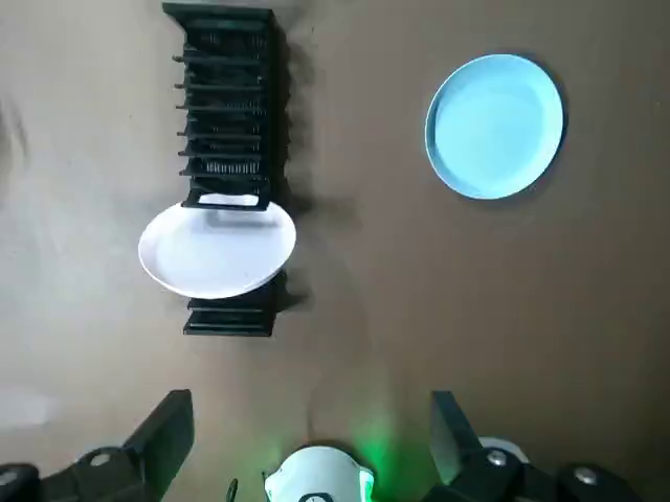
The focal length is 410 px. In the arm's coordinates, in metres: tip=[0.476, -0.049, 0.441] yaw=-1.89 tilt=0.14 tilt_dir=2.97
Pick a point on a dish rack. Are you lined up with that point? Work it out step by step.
Dish rack: pixel (233, 99)
Going straight down, the gripper lands at: (324, 212)
Offset right in the image: about -0.110 m
Offset up in the image: about 0.150 m
Image right, in the arm's axes = (cos(yaw), sin(yaw)) = (cos(-1.89), sin(-1.89)) = (-0.314, -0.949)
Image up, in the arm's axes = (-sin(yaw), cos(yaw)) = (0.949, -0.314)
Move = offset right * image right + offset up * image up = -0.110 * (-0.314, -0.949) + 0.150 * (0.949, -0.314) = (0.177, 0.057) m
Goal = tip + move = (0.476, -0.049) + (0.177, 0.057) = (0.653, 0.008) m
Length of the move = sqrt(0.177^2 + 0.057^2) = 0.186 m
Lined up (within 0.02 m)? 0.186 >= 0.02, so no
